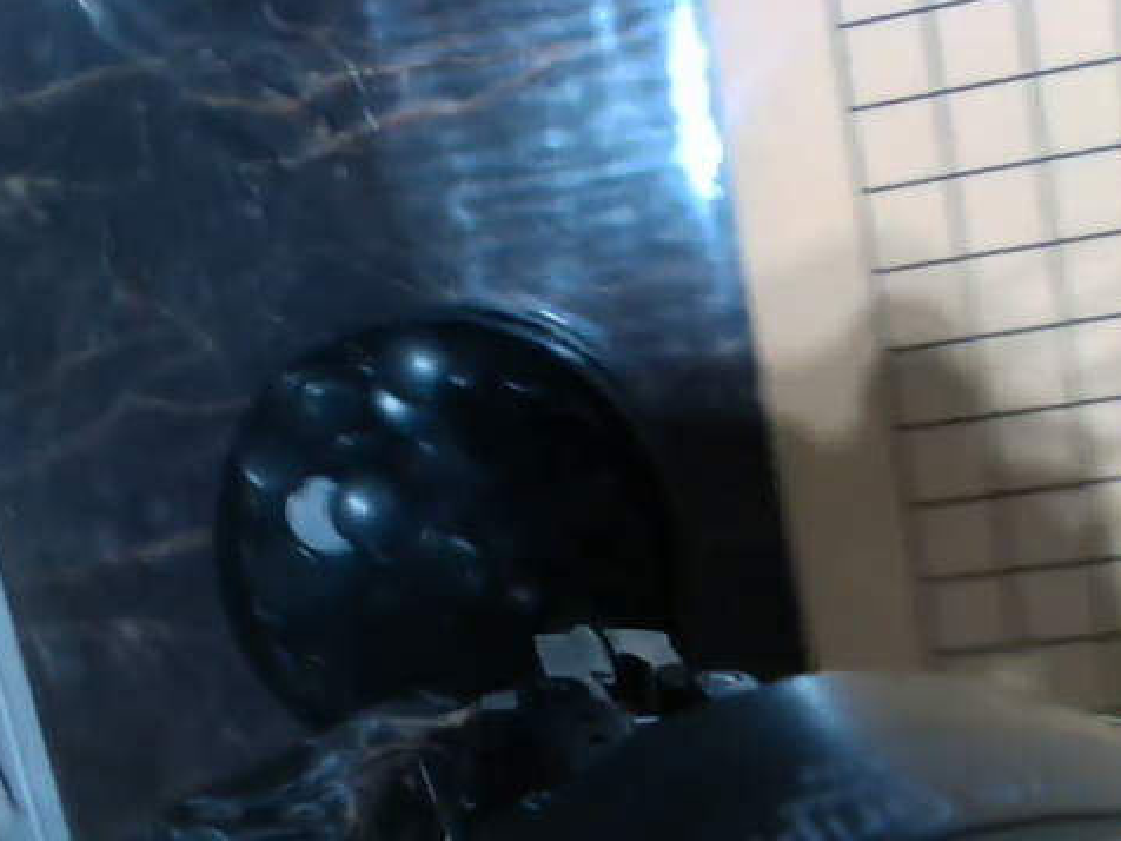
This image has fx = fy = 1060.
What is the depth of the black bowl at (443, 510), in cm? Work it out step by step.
True span ≈ 12.1 cm
Edge pixels: (222, 584), (644, 436)
Span in the image = √((644 − 222)² + (584 − 436)²) = 447 px
Distance = focal length × true span / span in the image = 1060 × 12.1 / 447 = 28.7 cm
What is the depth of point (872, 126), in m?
0.297
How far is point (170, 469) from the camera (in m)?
0.349
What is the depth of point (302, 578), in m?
0.295
